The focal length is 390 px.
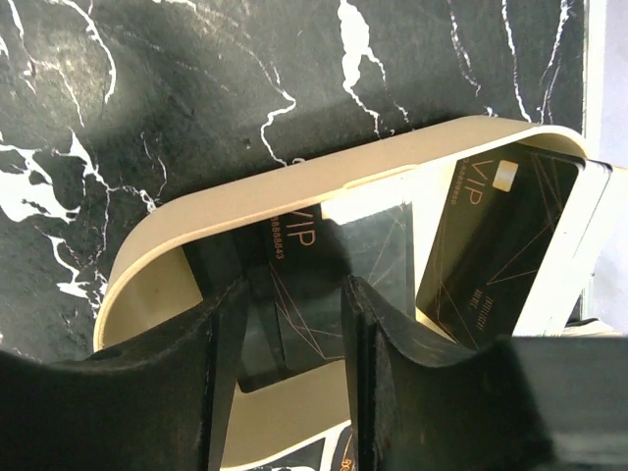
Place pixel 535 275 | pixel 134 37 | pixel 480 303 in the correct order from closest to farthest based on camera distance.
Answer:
pixel 134 37 → pixel 535 275 → pixel 480 303

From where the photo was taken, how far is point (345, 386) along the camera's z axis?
168 mm

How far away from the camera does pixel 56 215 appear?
0.13 metres

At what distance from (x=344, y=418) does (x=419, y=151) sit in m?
0.11

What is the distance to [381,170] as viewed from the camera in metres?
0.12

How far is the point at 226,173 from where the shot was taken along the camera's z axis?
0.14 metres

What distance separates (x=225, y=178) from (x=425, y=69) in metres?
0.09

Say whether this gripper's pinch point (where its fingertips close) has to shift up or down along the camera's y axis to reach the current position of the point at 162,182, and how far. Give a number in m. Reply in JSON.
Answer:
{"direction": "up", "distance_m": 0.037}

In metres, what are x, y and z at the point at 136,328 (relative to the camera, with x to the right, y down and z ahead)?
(-0.064, 0.032, 0.138)

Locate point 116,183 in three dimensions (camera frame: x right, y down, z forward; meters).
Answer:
(-0.068, -0.019, 0.131)

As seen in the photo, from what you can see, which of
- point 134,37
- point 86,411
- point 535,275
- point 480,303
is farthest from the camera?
point 480,303

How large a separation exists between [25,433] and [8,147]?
11.2cm

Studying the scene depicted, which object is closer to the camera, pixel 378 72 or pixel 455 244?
pixel 378 72

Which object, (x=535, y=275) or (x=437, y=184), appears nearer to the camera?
(x=535, y=275)

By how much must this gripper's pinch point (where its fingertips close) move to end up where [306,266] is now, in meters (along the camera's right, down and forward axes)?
(0.005, -0.006, 0.001)

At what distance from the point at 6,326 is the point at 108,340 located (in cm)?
5.8

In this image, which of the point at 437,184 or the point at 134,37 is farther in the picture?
the point at 437,184

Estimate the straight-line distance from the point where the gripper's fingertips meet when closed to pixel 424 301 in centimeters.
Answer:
7.7

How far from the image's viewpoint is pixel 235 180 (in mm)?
145

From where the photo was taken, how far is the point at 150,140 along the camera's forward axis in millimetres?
129

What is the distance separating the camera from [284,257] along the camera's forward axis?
147mm

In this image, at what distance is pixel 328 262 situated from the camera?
152 millimetres

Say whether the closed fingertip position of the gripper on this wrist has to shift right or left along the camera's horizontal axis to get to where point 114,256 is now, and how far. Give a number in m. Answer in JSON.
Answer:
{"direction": "left", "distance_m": 0.065}

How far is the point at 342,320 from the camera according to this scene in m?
0.16

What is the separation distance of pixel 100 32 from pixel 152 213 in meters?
0.06

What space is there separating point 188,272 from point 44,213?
0.05 m

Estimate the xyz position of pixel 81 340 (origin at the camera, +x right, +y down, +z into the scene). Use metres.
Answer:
(-0.090, 0.039, 0.148)
